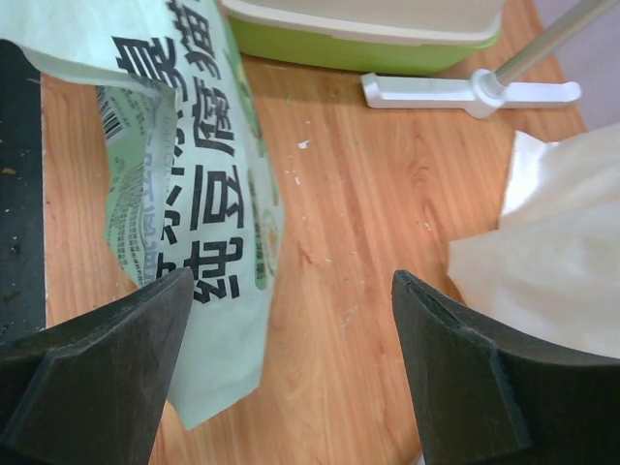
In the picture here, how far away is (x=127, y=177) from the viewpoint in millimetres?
244

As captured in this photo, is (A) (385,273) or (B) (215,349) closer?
(B) (215,349)

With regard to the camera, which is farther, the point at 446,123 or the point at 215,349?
the point at 446,123

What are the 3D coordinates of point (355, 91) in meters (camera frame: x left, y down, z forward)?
(-0.055, -0.159, 0.431)

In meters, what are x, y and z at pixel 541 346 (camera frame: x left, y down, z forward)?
(-0.048, 0.024, 0.077)

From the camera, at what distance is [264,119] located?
376mm

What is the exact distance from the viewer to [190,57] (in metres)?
0.14

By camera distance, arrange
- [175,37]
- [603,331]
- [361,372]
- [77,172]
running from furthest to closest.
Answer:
[361,372]
[77,172]
[603,331]
[175,37]

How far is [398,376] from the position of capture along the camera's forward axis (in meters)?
0.34

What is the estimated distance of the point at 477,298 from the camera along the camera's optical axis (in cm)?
31.8

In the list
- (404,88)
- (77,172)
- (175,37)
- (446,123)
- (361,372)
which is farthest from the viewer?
(446,123)

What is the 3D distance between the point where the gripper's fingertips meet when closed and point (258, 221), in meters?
0.04

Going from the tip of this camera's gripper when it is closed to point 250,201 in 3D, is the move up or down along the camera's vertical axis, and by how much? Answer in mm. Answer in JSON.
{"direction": "up", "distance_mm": 33}

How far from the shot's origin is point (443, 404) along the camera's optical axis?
0.10 m

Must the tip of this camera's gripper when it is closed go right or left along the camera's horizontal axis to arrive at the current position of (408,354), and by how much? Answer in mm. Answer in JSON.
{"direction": "right", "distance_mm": 41}

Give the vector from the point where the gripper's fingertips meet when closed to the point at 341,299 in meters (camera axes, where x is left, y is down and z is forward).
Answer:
(-0.038, 0.045, 0.198)

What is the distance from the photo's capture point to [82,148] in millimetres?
307

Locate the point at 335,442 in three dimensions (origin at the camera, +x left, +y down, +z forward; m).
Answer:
(-0.023, 0.174, 0.306)

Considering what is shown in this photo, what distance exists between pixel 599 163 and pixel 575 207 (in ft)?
0.23

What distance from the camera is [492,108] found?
47.3cm

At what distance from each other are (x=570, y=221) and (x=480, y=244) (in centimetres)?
7.4

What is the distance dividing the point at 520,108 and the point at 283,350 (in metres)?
0.47

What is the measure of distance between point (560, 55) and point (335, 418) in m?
0.65

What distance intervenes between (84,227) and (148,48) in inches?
8.40

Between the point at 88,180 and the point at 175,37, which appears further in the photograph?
the point at 88,180

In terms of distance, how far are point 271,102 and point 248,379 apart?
29.1 cm

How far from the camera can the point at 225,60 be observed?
0.17 m
